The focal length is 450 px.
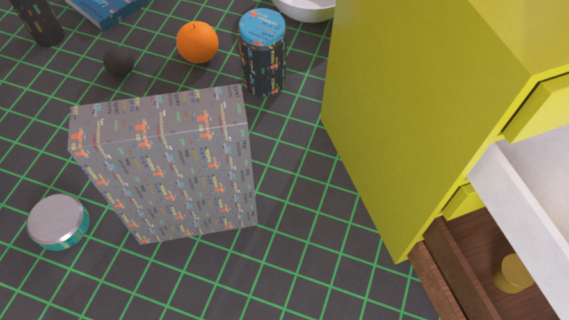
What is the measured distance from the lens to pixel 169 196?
59.2cm

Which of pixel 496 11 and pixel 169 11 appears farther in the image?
pixel 169 11

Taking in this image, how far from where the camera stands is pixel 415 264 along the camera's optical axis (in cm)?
67.5

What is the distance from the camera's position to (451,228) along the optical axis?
624mm

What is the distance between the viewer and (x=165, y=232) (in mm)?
685

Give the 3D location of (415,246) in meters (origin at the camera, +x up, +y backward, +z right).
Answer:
(-0.124, -0.655, 0.188)

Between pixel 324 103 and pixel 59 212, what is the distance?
18.15 inches

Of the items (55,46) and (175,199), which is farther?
(55,46)

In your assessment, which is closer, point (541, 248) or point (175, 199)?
point (541, 248)

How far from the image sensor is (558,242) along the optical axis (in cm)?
37.7

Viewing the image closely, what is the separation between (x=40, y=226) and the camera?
687 millimetres

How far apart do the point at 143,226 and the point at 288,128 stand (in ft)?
1.02

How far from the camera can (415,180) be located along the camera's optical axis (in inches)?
21.54

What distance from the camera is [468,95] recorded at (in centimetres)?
39.7

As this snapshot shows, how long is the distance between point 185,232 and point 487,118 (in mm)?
478

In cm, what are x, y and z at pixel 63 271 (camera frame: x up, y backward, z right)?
(-16.8, -68.9, -33.5)

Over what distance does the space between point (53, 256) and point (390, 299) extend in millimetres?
517
